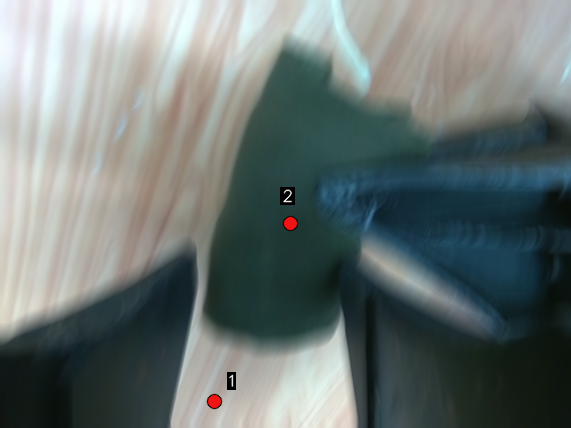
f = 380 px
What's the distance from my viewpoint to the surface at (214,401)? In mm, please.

around 212 millimetres

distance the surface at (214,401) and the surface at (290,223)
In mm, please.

around 131 millimetres

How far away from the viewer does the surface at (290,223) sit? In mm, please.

around 139 millimetres

